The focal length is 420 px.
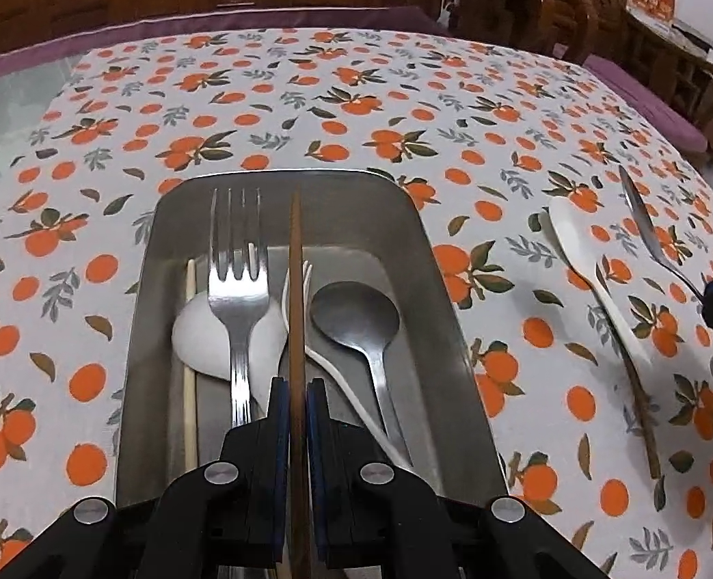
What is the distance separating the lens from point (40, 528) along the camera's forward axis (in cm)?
12.1

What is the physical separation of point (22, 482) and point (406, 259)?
21.7 centimetres

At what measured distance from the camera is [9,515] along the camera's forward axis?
11.9 cm

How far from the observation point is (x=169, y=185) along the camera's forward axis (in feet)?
0.868

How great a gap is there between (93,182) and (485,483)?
309 millimetres

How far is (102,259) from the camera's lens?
217mm

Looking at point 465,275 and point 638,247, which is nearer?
point 465,275

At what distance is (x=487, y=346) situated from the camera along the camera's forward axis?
0.218 meters

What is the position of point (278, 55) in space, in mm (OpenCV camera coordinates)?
(-83, -274, 432)

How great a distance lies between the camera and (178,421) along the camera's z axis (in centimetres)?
16.6

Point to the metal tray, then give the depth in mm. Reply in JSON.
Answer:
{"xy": [441, 301], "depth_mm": 173}

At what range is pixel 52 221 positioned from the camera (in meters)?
0.231

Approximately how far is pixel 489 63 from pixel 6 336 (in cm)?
62.3

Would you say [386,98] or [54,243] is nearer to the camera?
[54,243]

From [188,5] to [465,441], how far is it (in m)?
1.216

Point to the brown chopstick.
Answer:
[296, 301]

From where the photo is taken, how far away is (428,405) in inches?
7.33

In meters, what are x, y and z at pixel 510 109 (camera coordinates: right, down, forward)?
(0.177, -0.198, 0.418)
